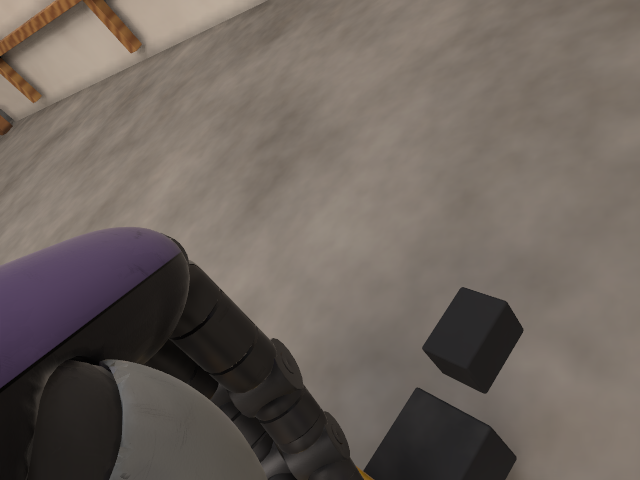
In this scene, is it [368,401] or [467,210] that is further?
[467,210]

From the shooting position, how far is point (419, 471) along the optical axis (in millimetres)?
329

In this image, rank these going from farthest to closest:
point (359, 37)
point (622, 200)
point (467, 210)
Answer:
point (359, 37), point (467, 210), point (622, 200)

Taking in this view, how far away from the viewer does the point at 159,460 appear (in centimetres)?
12.0

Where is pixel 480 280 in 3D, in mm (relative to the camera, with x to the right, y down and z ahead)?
(147, 37, 501)

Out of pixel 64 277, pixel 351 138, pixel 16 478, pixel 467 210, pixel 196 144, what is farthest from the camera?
pixel 196 144

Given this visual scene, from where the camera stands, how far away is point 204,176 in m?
0.974

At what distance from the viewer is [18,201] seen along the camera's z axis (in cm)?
156.3

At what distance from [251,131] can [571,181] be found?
0.609 meters

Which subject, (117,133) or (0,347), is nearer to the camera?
(0,347)

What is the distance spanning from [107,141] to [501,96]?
44.12 inches

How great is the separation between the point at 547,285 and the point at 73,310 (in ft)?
1.357

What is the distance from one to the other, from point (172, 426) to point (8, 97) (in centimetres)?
260.9

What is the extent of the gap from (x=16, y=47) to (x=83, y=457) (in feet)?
7.548

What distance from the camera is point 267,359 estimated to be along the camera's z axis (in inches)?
9.58

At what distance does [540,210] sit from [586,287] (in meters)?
0.100

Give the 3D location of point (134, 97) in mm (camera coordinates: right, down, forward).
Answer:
(-538, -413, 1582)

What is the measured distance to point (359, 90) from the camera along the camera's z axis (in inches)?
33.79

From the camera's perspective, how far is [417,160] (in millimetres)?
665

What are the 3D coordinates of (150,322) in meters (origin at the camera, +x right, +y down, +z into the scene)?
(-0.051, 0.025, 0.165)

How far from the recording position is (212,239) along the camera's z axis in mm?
817

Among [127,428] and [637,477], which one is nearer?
[127,428]

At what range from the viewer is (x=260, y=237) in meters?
0.749
